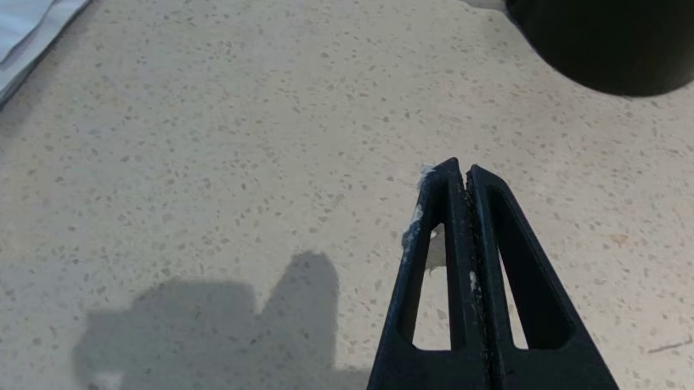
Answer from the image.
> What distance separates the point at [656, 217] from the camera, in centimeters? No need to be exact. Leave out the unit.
28
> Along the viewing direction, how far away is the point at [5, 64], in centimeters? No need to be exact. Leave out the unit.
32
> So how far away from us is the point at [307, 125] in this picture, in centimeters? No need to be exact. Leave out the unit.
32
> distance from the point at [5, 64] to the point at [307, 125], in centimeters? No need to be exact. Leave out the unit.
17
